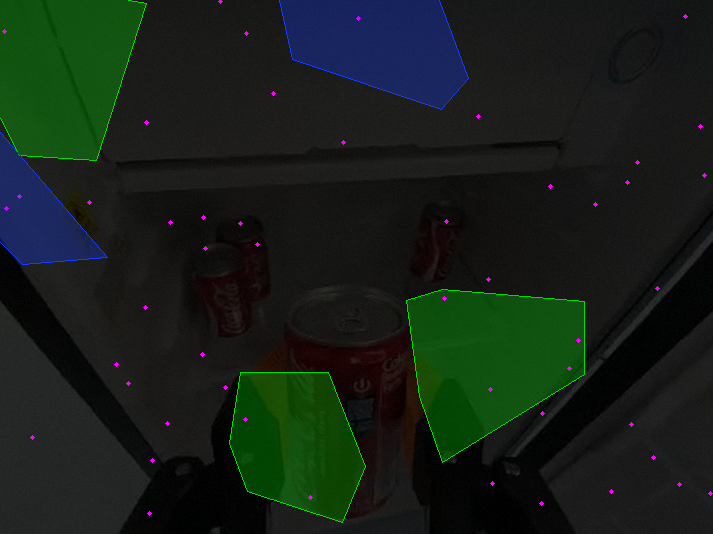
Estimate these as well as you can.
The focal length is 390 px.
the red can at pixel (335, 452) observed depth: 17.5 centimetres
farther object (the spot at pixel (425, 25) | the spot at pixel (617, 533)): the spot at pixel (617, 533)
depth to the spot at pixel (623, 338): 35.7 centimetres
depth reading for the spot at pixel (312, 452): 17.8 centimetres
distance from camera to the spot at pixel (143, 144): 24.3 centimetres
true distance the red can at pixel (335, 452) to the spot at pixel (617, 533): 33.0 centimetres
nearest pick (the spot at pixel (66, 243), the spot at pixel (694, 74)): the spot at pixel (66, 243)
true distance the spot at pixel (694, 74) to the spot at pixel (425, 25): 18.8 centimetres
